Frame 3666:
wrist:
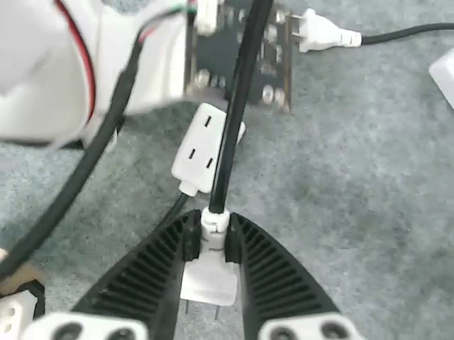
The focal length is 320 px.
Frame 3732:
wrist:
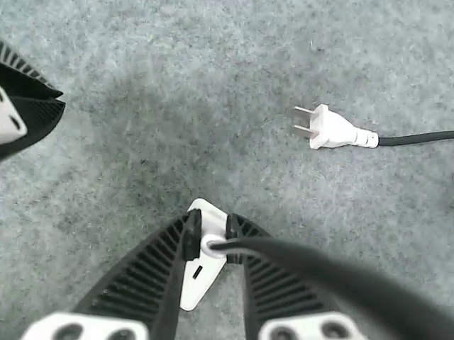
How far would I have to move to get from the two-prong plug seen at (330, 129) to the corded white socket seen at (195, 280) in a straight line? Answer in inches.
It comes to 4.2 in.

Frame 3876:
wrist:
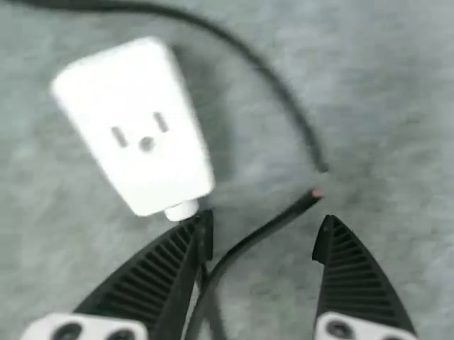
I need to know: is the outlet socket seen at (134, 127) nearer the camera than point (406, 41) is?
yep

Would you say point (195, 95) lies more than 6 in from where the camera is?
nope

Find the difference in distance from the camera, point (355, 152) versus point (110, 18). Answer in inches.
Close to 1.1 in.

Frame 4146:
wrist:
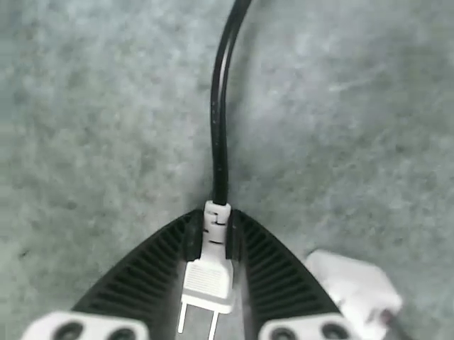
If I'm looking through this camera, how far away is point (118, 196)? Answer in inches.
Its depth is about 4.3 in.

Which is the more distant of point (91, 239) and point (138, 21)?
Point (91, 239), by depth.

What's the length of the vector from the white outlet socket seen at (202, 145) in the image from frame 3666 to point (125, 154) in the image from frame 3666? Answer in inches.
The distance is about 2.2 in.

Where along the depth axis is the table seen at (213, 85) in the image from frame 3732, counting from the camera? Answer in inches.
The depth is 7.5 in.

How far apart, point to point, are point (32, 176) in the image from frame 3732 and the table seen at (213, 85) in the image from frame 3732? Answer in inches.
They're about 4.4 in apart.

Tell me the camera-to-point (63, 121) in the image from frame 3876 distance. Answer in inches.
That's 4.1 in.

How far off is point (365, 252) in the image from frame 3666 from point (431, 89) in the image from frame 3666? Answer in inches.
Around 4.5 in, point to point.

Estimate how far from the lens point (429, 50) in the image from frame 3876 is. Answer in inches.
It's about 4.8 in away.

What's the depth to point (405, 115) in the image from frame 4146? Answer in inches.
Close to 3.8 in.

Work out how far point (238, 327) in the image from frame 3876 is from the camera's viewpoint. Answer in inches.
Maybe 5.5 in.

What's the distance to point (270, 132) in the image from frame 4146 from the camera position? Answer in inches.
I'd say 3.9 in.

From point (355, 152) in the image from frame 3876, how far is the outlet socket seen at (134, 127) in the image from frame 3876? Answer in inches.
Roughly 3.3 in.

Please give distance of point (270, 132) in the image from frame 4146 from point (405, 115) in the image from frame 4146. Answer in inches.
It comes to 1.6 in.

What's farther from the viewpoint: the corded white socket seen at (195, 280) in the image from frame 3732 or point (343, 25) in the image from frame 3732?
That's point (343, 25) in the image from frame 3732.

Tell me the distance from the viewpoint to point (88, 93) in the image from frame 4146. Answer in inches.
Approximately 3.9 in.

